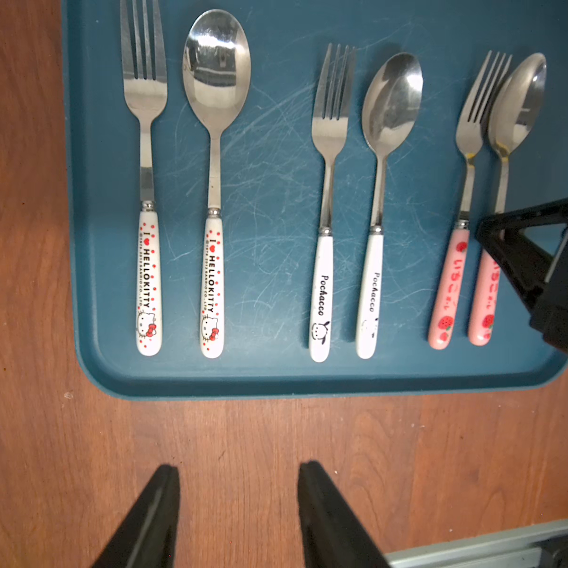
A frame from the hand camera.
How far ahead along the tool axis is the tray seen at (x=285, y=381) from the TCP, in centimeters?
11.1
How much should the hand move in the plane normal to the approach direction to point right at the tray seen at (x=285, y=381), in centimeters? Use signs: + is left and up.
-2.9, -7.1
